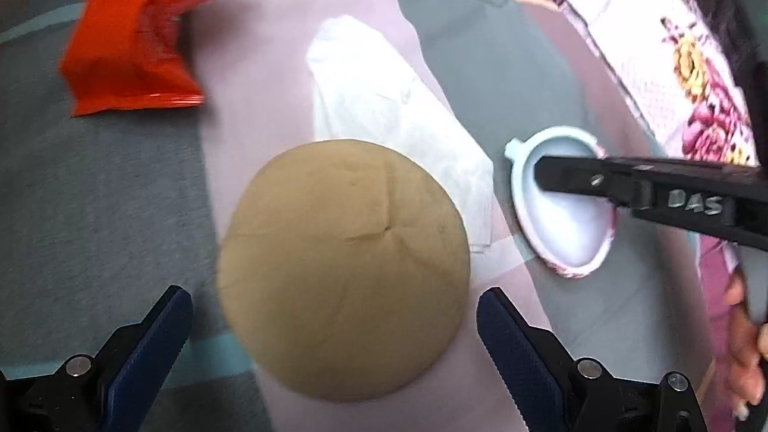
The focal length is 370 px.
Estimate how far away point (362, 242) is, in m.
0.11
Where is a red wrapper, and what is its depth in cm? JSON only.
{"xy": [135, 38], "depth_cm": 11.3}
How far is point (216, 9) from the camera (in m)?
0.18
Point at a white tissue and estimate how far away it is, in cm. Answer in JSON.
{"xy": [384, 103], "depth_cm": 17.3}
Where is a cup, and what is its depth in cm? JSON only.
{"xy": [563, 228], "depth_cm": 15.7}
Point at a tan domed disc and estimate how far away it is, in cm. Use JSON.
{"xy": [343, 276], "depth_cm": 10.5}
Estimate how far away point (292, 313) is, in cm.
10.4
